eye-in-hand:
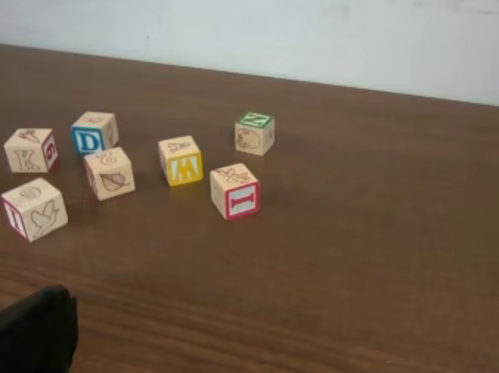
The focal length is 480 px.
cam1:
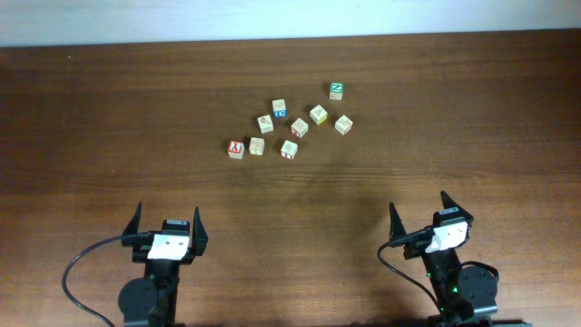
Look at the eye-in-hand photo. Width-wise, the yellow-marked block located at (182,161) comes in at 33 mm.
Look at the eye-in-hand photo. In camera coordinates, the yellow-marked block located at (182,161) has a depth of 410 mm.
